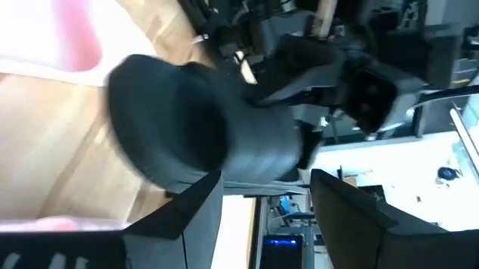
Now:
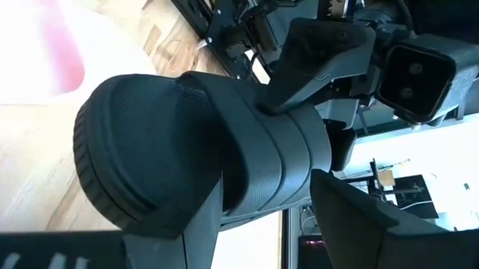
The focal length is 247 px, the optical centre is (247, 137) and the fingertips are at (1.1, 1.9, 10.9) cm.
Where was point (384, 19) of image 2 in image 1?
[355, 47]
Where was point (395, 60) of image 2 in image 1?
[358, 80]
